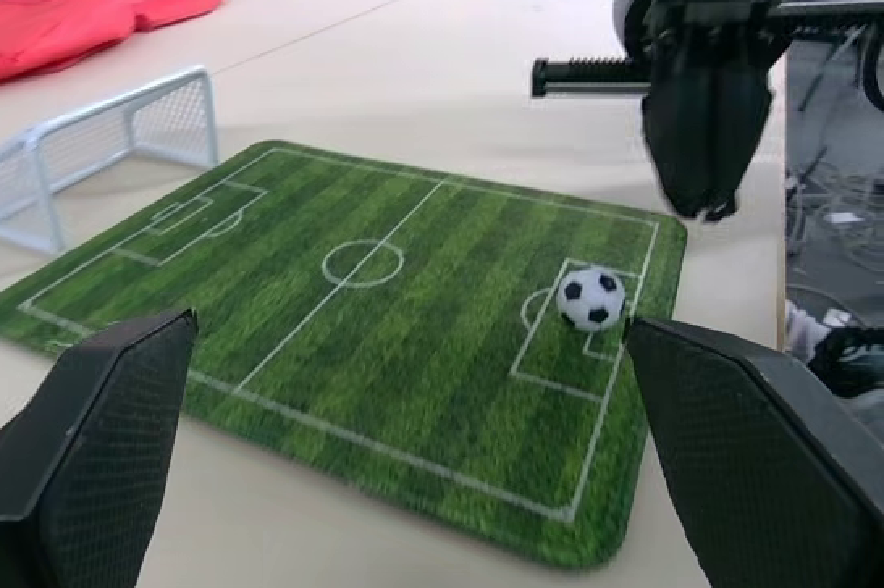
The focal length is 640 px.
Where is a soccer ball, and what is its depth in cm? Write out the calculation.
Location: (592, 298)
Edge pixels: (556, 298), (624, 298)
Size in pixels = 624 − 556 = 68 px
True size ≈ 2.1 cm
Distance from the camera = focal length × true size / size in pixels = 640 × 2.1 / 68 = 19.8 cm
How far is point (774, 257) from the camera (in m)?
0.25
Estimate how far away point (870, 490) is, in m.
0.06
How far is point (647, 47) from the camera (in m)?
0.24
